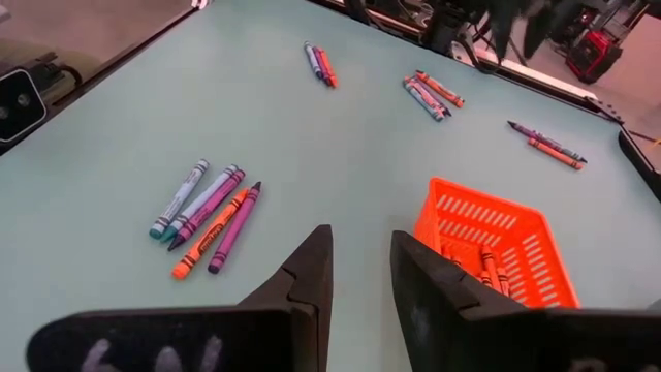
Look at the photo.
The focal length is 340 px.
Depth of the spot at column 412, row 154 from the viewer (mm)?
394 mm from the camera.
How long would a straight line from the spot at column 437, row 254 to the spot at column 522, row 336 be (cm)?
Looks like 3.9 cm.
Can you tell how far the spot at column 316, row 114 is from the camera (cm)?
It's about 39.0 cm away.
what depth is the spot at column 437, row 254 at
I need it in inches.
About 3.3 in.
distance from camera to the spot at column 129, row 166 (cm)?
27.4 cm, roughly.
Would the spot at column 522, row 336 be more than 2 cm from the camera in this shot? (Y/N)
Y.
